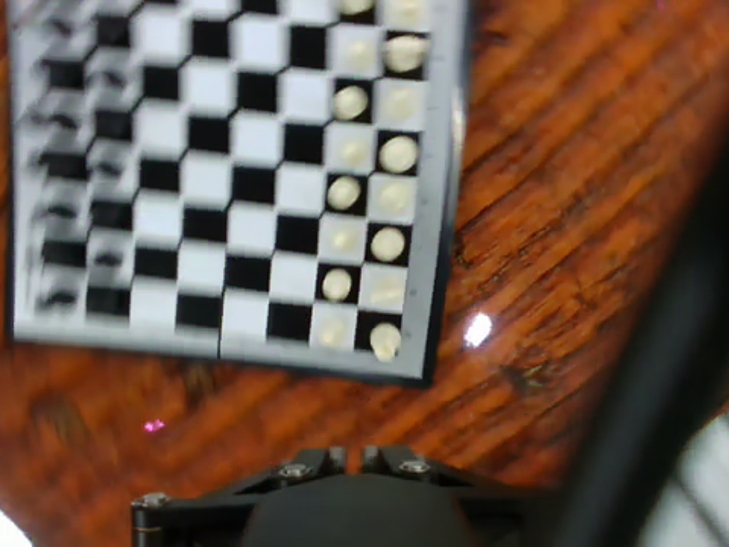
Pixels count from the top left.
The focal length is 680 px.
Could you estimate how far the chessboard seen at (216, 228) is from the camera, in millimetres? 341 mm
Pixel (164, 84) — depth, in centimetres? 33.1 cm
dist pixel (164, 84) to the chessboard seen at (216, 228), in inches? 2.9 in
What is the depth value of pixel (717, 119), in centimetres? 34.0 cm
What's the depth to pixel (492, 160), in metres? 0.347 m
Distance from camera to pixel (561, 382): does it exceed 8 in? yes
